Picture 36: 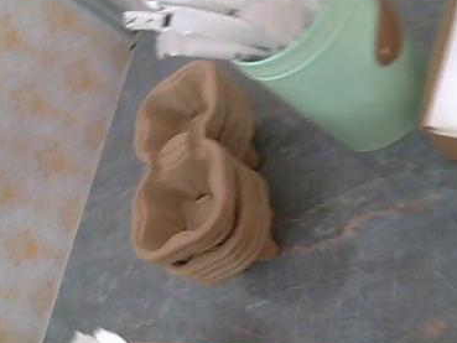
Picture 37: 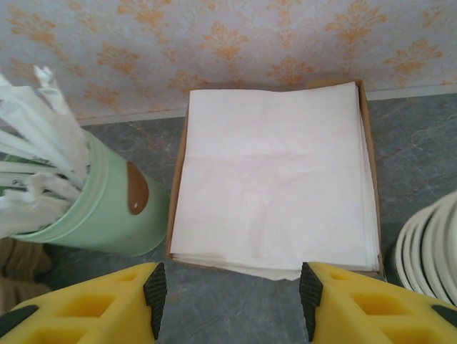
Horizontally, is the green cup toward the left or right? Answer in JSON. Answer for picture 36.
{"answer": "right"}
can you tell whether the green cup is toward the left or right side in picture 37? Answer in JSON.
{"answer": "left"}
